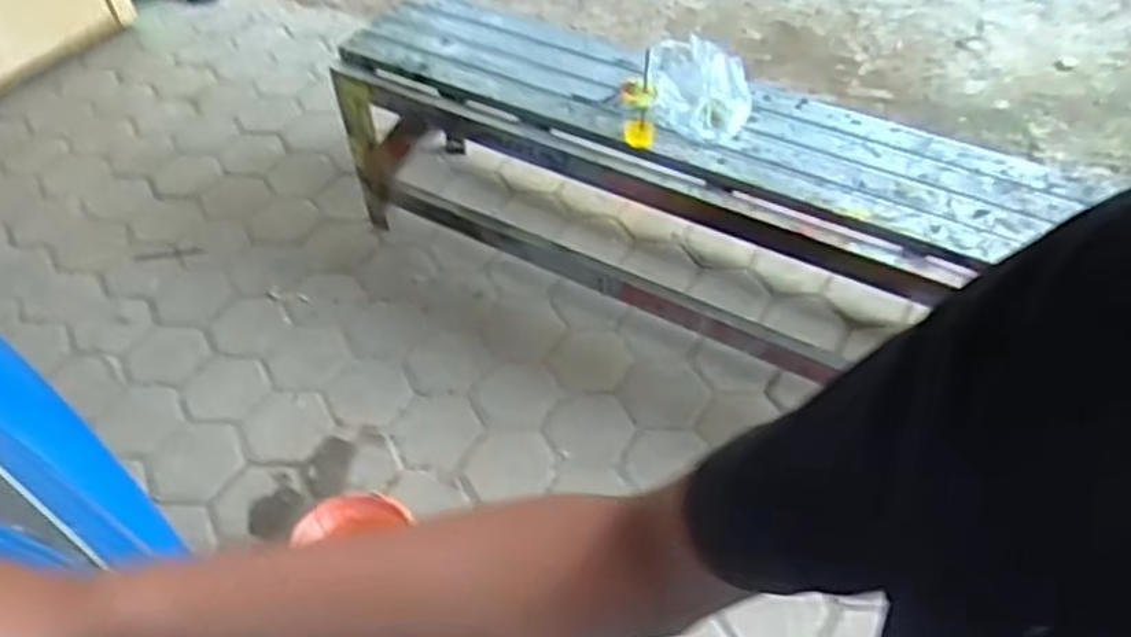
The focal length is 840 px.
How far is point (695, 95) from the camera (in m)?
1.690
